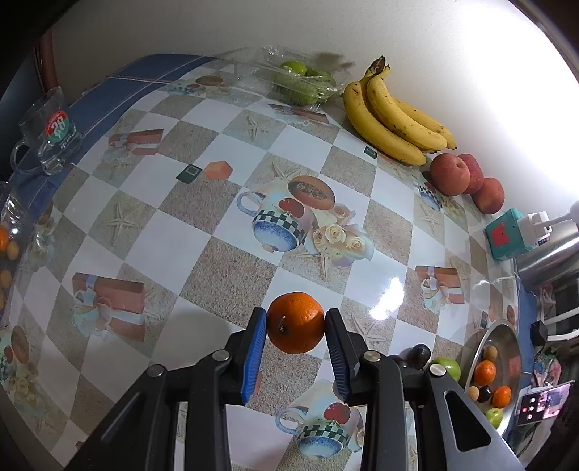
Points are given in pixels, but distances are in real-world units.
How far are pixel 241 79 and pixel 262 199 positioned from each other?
0.28 meters

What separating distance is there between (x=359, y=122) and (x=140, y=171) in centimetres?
30.0

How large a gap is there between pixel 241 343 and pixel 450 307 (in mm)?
267

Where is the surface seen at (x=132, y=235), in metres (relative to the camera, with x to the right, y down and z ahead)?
(-0.154, -0.019, 0.172)

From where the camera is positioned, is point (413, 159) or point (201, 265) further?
point (413, 159)

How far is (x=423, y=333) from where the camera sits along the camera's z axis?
20.7 cm

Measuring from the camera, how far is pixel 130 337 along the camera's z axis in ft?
0.46

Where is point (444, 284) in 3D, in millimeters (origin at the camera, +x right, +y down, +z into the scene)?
(195, 38, 237)

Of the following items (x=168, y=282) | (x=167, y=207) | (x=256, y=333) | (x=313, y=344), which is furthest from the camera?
(x=167, y=207)

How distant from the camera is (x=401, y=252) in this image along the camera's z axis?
0.768 ft

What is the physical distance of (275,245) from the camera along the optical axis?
20.3 centimetres

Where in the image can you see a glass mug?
(51, 130)

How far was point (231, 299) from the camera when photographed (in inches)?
6.95

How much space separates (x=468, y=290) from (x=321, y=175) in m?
0.26

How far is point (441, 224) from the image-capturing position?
0.895 ft

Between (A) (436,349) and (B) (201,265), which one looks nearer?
(B) (201,265)

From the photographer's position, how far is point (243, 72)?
27.0 centimetres

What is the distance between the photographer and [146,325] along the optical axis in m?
0.15
